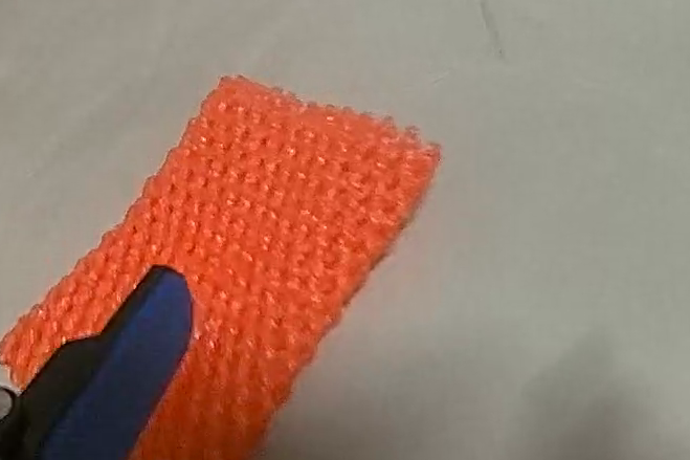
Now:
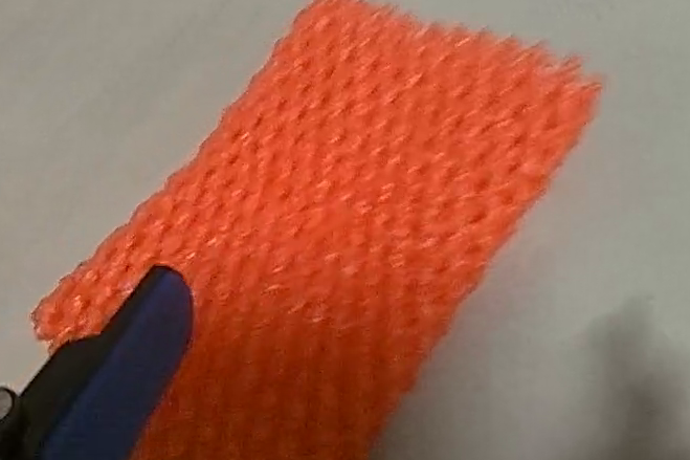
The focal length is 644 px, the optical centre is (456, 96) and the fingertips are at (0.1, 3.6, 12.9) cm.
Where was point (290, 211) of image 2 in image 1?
[195, 261]
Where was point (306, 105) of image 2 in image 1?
[209, 174]
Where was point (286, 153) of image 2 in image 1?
[193, 214]
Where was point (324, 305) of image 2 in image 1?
[216, 334]
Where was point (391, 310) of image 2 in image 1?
[265, 338]
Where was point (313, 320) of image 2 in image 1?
[208, 346]
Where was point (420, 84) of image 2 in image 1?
[295, 155]
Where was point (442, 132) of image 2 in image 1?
[308, 194]
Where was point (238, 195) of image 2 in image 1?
[155, 249]
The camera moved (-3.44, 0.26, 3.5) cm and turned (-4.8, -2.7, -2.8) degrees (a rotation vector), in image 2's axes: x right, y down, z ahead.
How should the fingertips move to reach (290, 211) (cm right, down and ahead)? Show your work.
In image 1: (195, 261)
Lens distortion: too large to triangulate
Estimated depth ≈ 16.3 cm
Right of the camera = (x − centre x) × depth ÷ focal length = (290 − 456) × 16.3 ÷ 644 = -4.2 cm
Down from the camera = (y − centre y) × depth ÷ focal length = (211 − 96) × 16.3 ÷ 644 = 2.9 cm
Offset = (right, down, depth) − fingertips = (-4.2, 2.9, 16.3) − (0.1, 3.6, 12.9) = (-4.3, -0.7, 3.4) cm
Would closing now pinch that exact spot? no
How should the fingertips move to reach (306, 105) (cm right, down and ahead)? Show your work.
In image 1: (209, 174)
Lens distortion: too large to triangulate
Estimated depth ≈ 18.2 cm
Right of the camera = (x − centre x) × depth ÷ focal length = (306 − 456) × 18.2 ÷ 644 = -4.2 cm
Down from the camera = (y − centre y) × depth ÷ focal length = (105 − 96) × 18.2 ÷ 644 = 0.3 cm
Offset = (right, down, depth) − fingertips = (-4.2, 0.3, 18.2) − (0.1, 3.6, 12.9) = (-4.3, -3.3, 5.3) cm
Would closing now pinch that exact spot? no
